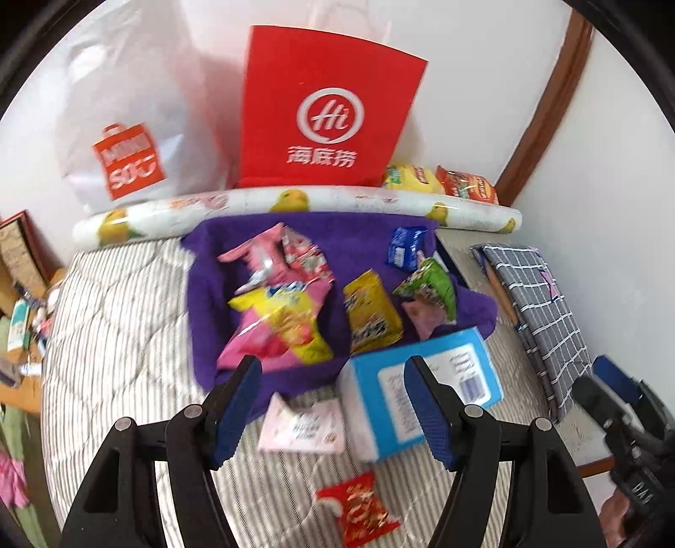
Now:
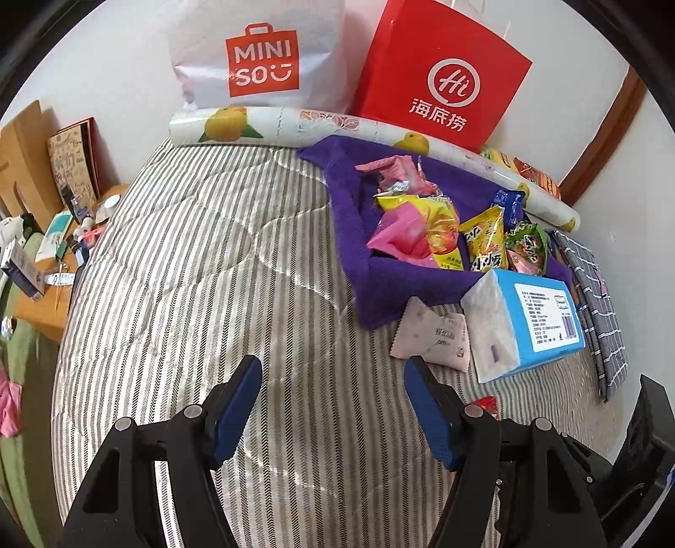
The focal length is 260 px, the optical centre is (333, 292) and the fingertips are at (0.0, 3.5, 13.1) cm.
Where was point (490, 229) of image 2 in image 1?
[365, 299]
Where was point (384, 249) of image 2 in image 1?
[233, 361]
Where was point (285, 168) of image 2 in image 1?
[169, 265]
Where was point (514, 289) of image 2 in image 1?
[376, 379]
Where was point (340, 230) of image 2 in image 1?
[194, 349]
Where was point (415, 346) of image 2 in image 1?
[278, 441]
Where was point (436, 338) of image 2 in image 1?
[295, 434]
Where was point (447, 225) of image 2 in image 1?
[298, 319]
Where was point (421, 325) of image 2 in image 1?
[281, 422]
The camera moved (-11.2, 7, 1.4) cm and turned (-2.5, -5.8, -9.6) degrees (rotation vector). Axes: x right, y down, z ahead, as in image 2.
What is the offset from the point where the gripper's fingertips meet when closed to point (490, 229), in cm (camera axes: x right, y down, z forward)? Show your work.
Same point in image 1: (365, 299)
Lens distortion: too large to triangulate
Estimated depth ≈ 23.5 cm
Right of the camera ≈ 16.9 cm
Down from the camera ≈ -6.8 cm
From the fingertips = (right, down, depth) − fingertips = (16.9, -6.8, 23.5) − (0.0, 3.5, 13.1) = (16.9, -10.3, 10.4) cm
Between the fingers? no
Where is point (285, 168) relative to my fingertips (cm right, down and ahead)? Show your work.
Same point in image 1: (169, 265)
Lens distortion: too large to triangulate
Estimated depth ≈ 28.5 cm
Right of the camera ≈ -5.7 cm
Down from the camera ≈ -15.0 cm
From the fingertips = (right, down, depth) − fingertips = (-5.7, -15.0, 28.5) − (0.0, 3.5, 13.1) = (-5.7, -18.5, 15.4) cm
Between the fingers? no
